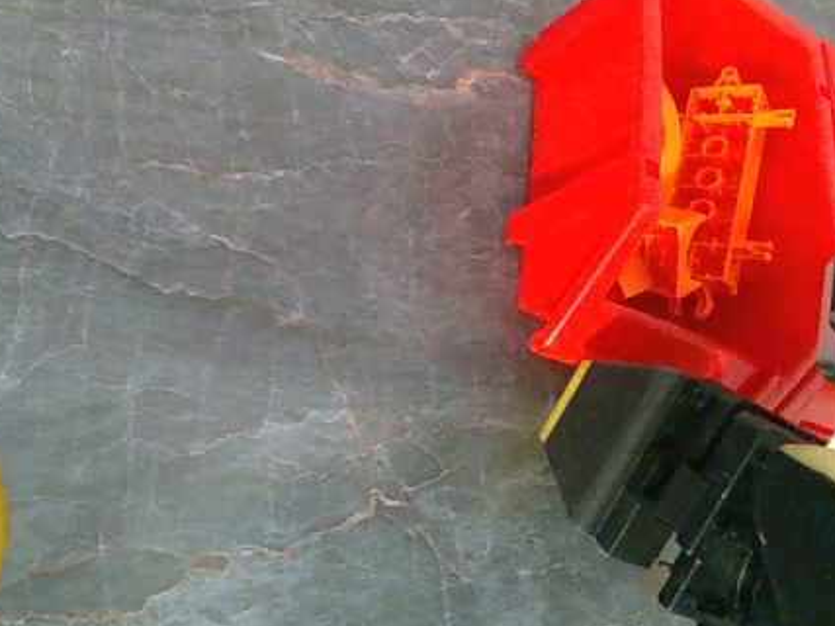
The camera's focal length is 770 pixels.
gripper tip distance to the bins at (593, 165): 23 centimetres
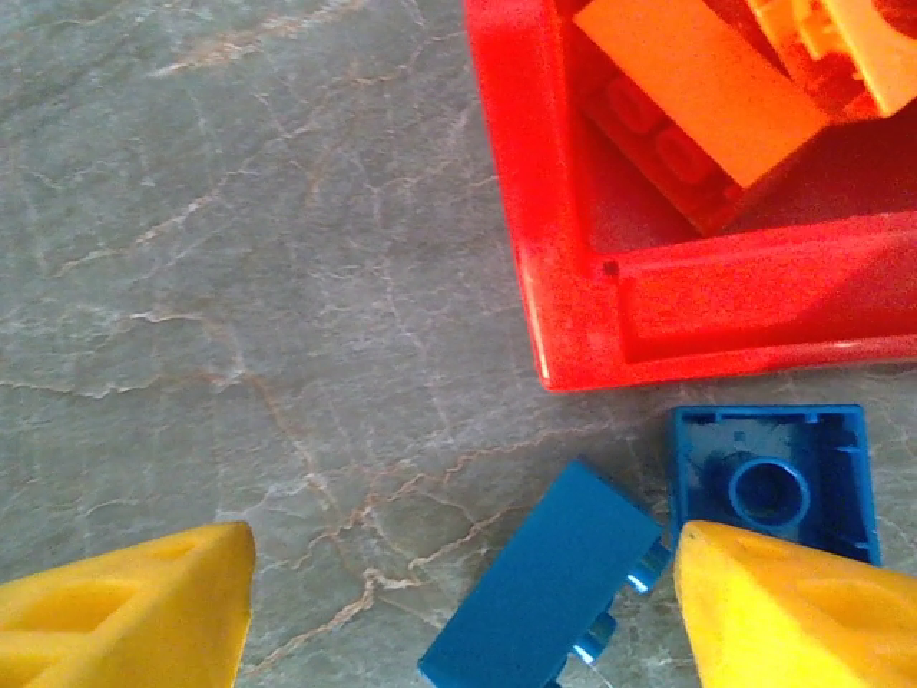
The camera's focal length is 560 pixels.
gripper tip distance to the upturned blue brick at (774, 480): 6 centimetres
